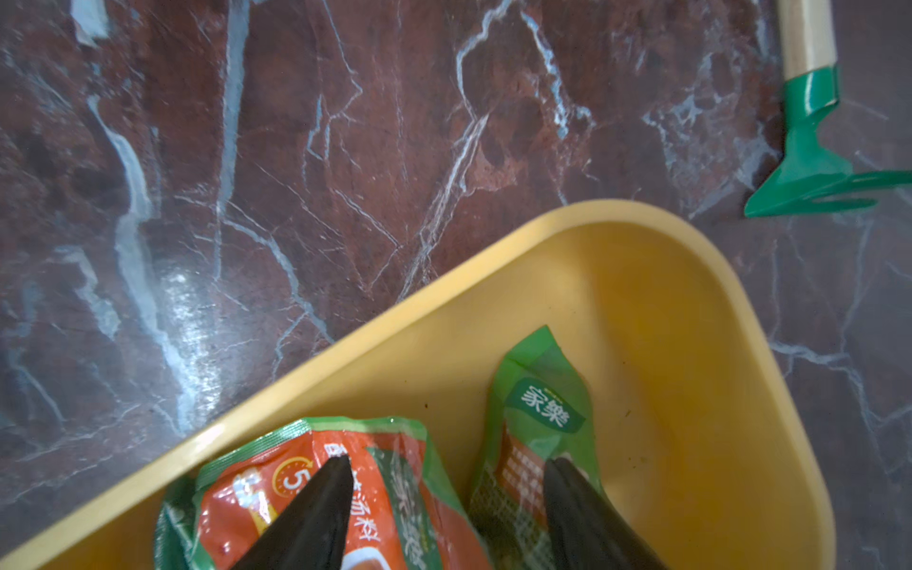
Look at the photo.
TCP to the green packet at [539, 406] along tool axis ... 1.3 inches
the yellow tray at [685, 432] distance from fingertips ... 4.2 inches
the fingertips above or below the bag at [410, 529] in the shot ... above
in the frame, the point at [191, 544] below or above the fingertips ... below
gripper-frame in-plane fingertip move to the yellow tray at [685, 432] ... 3.9 inches to the right; 0.9 inches down
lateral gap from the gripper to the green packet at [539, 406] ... 1.5 inches to the right
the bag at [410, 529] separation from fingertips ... 1.1 inches
